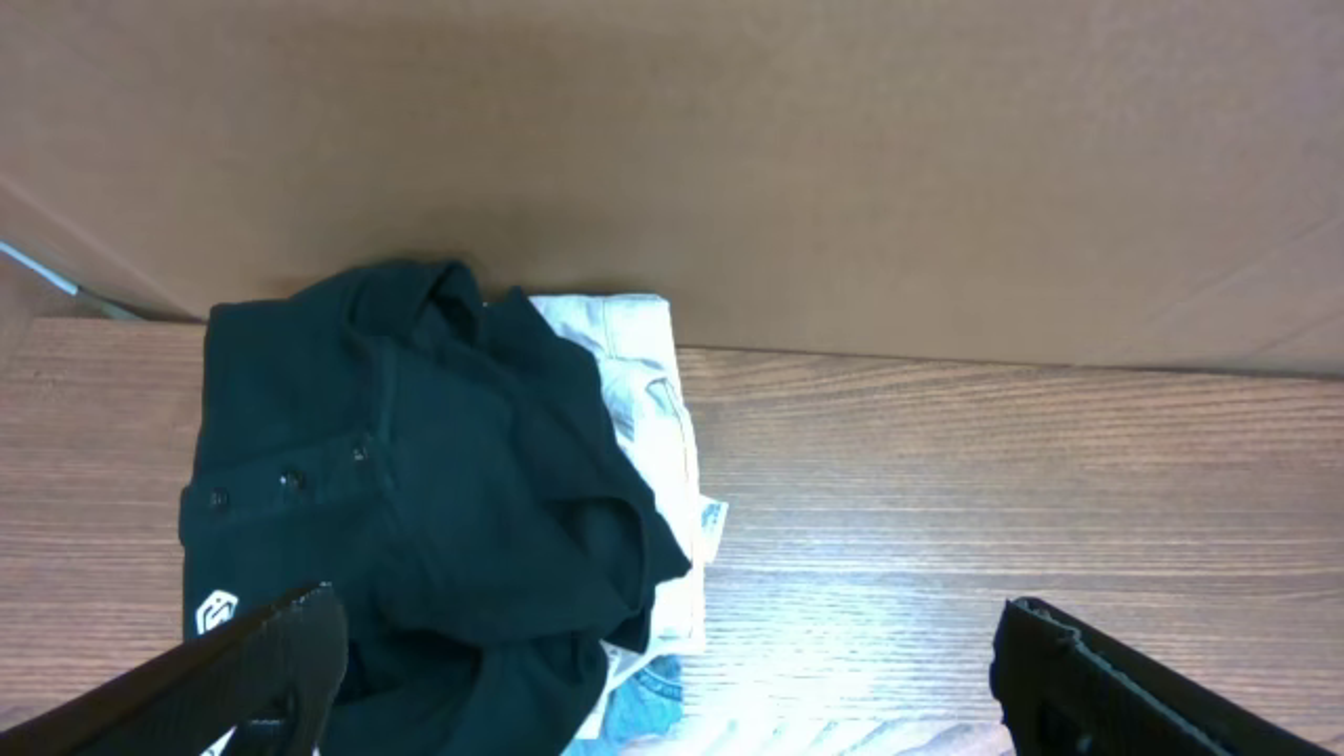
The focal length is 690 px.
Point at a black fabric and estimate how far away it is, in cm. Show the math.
Position in the image: (412, 473)
Endpoints: (181, 511), (651, 506)
Apparent size = sqrt((651 - 181)^2 + (511 - 506)^2) = 470 px
Physical size ≈ 22.6 cm
Depth = focal length * physical size / apparent size = 690 * 22.6 / 470 = 33.2 cm
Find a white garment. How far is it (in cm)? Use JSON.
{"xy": [618, 326], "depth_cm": 40.4}
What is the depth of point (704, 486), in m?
0.48
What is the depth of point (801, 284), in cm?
41.8
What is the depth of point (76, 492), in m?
0.45
